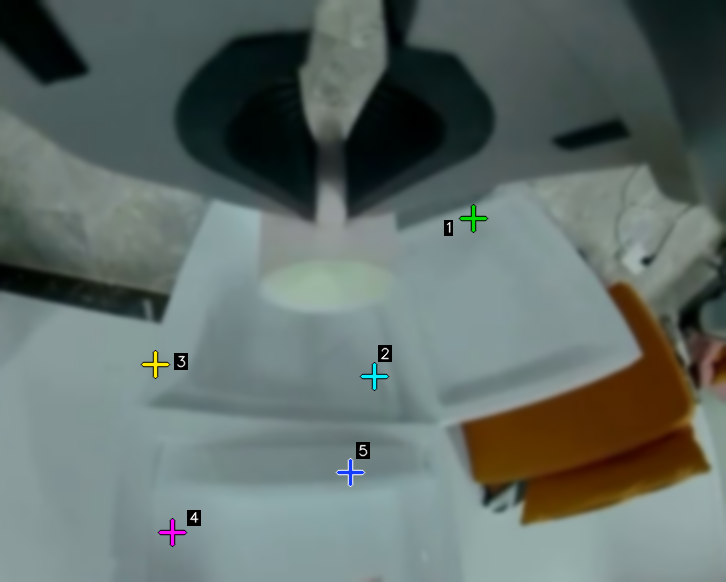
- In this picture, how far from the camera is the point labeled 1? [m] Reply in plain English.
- The point labeled 1 sits 0.442 m from the camera.
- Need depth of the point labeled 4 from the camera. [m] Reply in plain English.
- Looking through the camera, the point labeled 4 is about 0.082 m away.
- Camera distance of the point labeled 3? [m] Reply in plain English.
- The point labeled 3 is at a depth of 0.163 m.
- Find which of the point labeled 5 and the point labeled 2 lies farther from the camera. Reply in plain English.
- Of the point labeled 5 and the point labeled 2, the one farther from the camera is the point labeled 2.
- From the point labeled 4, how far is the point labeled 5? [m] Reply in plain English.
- distance from the point labeled 4 to the point labeled 5 is roughly 0.131 m
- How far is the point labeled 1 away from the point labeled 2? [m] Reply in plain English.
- The Euclidean distance from the point labeled 1 to the point labeled 2 measures 0.338 m.
